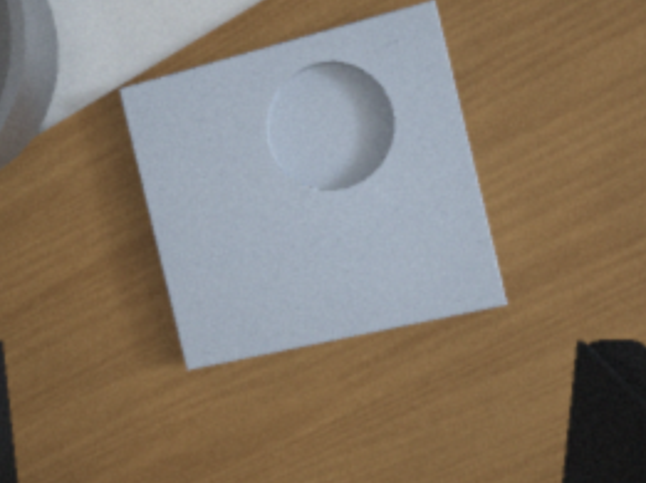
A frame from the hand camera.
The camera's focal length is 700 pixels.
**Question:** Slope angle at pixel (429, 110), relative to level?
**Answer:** About 0 deg.

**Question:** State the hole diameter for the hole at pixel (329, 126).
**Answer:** About 4.0 cm.

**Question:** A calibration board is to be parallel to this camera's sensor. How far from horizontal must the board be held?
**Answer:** About 8 deg.

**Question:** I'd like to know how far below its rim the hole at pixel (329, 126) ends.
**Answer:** About 0.6 cm.

